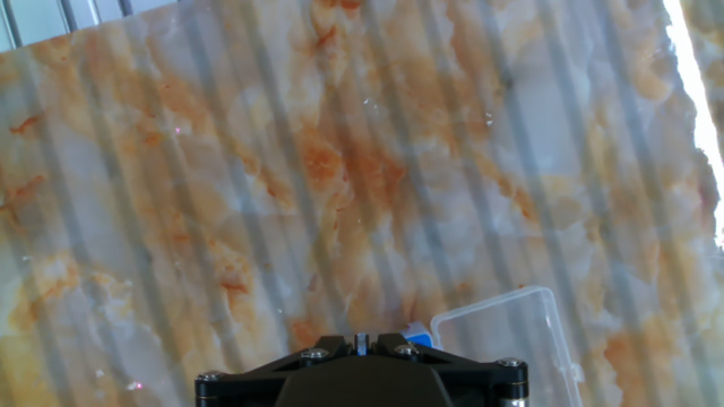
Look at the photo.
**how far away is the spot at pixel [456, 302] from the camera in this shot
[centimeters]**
36.8 cm

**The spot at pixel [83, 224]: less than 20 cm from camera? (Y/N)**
N

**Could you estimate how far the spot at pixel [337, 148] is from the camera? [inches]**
14.3 in

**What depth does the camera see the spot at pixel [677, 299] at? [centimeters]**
37.1 cm

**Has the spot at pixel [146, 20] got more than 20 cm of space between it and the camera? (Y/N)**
Y

